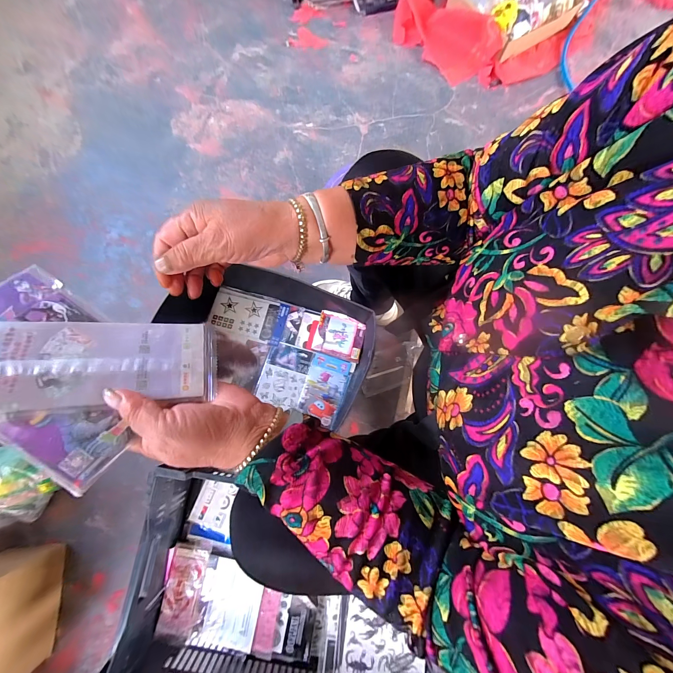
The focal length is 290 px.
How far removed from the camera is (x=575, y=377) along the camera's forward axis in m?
0.17

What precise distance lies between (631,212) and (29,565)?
1043 millimetres

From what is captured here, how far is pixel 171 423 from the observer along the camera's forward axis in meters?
0.21

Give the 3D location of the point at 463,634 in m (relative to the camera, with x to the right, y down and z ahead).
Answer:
(0.081, 0.189, 0.183)

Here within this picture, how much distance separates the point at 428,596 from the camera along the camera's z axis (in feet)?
0.68

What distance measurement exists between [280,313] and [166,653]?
750mm

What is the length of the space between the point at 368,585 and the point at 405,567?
3.2 centimetres

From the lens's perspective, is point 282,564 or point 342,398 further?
point 342,398

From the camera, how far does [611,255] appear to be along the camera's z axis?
15.5 cm

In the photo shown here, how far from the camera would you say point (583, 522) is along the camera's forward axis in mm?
138

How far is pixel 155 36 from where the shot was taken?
1039mm

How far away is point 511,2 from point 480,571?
4.718 ft

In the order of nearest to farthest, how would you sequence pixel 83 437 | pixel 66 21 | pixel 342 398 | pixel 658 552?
pixel 658 552, pixel 83 437, pixel 342 398, pixel 66 21

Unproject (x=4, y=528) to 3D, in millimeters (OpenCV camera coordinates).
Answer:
(-772, 447, 672)

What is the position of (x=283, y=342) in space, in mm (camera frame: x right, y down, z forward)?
(-136, 16, 742)

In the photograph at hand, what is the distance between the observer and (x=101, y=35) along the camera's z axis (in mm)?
1039

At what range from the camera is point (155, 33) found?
1.04 m

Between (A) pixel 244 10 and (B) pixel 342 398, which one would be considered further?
(A) pixel 244 10

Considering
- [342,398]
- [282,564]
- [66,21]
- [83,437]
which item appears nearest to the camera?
[83,437]

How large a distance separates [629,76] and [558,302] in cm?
12.6

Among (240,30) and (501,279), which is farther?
(240,30)

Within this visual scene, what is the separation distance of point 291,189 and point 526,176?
0.77 meters

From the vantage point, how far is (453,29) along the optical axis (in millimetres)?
980
